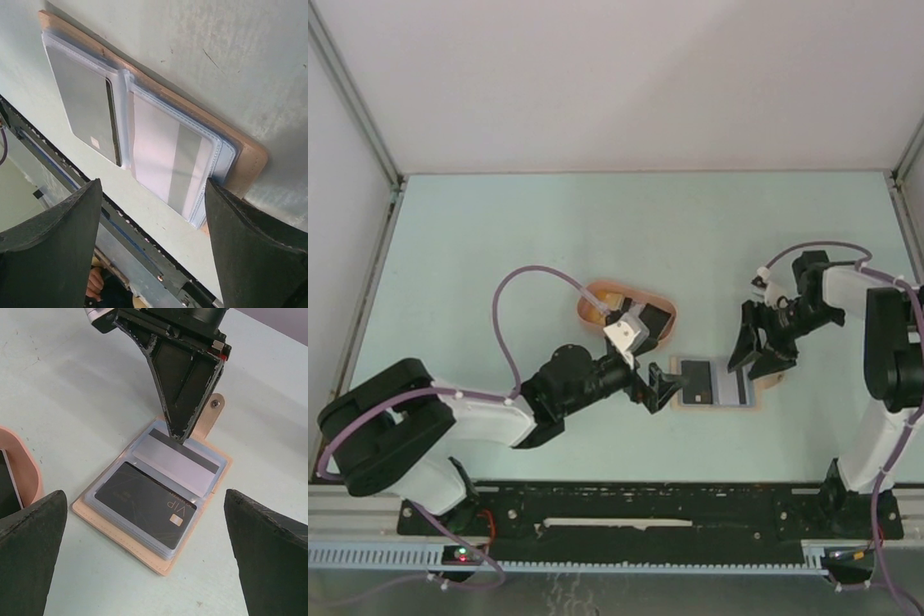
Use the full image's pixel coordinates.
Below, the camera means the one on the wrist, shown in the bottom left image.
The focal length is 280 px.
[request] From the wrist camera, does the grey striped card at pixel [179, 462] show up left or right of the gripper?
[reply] right
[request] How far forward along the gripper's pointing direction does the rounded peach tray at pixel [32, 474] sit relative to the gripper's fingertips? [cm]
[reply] 5.7 centimetres
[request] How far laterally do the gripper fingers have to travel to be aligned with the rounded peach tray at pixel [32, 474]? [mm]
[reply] 95 millimetres left
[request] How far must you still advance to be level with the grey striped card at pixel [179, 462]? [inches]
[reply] 4.2 inches
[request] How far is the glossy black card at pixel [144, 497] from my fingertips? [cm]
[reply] 11.1 centimetres
